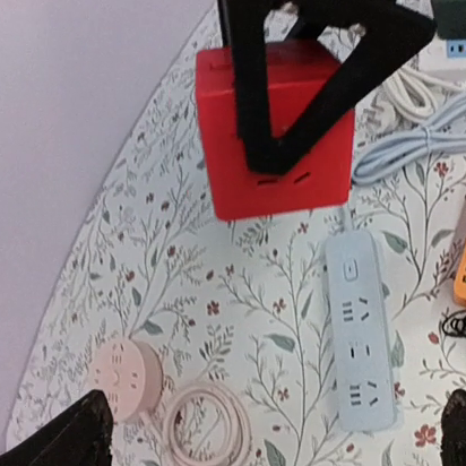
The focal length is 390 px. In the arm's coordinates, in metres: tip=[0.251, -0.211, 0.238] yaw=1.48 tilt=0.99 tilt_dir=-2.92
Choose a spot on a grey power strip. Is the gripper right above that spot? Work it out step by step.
Grey power strip: at (365, 396)
Where the gripper would land: (394, 408)
Error right in the image ≈ -0.022 m
Error up in the image ≈ 0.011 m
Image right, in the arm's axes = (cos(yaw), sin(yaw)) = (cos(1.48), sin(1.48)) = (0.091, 0.996)
Image up, in the arm's axes = (-sin(yaw), cos(yaw)) = (-0.996, 0.091)
Move = error right * image right + error up * image up = -0.022 * (0.091, 0.996) + 0.011 * (-0.996, 0.091) = (-0.013, -0.021) m
Target = tip + move = (0.251, -0.211) + (-0.013, -0.021) = (0.238, -0.232) m
Length of the move = sqrt((-0.013)^2 + (-0.021)^2) = 0.025 m
Lined up (within 0.02 m)? 0.025 >= 0.02, so no
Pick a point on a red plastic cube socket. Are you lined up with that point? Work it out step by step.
Red plastic cube socket: at (300, 67)
Where the gripper would land: (394, 408)
Error right in the image ≈ 0.014 m, after correcting for the viewing angle (in raw pixels, the point is left of the landing spot)
Error up in the image ≈ 0.112 m
Image right, in the arm's axes = (cos(yaw), sin(yaw)) = (cos(1.48), sin(1.48)) = (0.091, 0.996)
Image up, in the arm's axes = (-sin(yaw), cos(yaw)) = (-0.996, 0.091)
Move = error right * image right + error up * image up = 0.014 * (0.091, 0.996) + 0.112 * (-0.996, 0.091) = (-0.110, 0.024) m
Target = tip + move = (0.251, -0.211) + (-0.110, 0.024) = (0.141, -0.187) m
Length of the move = sqrt((-0.110)^2 + 0.024^2) = 0.113 m
Lined up (within 0.02 m)? 0.113 >= 0.02, so no
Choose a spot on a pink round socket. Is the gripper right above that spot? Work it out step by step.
Pink round socket: at (127, 372)
Where the gripper would land: (394, 408)
Error right in the image ≈ -0.282 m
Error up in the image ≈ 0.034 m
Image right, in the arm's axes = (cos(yaw), sin(yaw)) = (cos(1.48), sin(1.48)) = (0.091, 0.996)
Image up, in the arm's axes = (-sin(yaw), cos(yaw)) = (-0.996, 0.091)
Move = error right * image right + error up * image up = -0.282 * (0.091, 0.996) + 0.034 * (-0.996, 0.091) = (-0.060, -0.278) m
Target = tip + move = (0.251, -0.211) + (-0.060, -0.278) = (0.191, -0.489) m
Length of the move = sqrt((-0.060)^2 + (-0.278)^2) = 0.284 m
Lined up (within 0.02 m)? 0.284 >= 0.02, so no
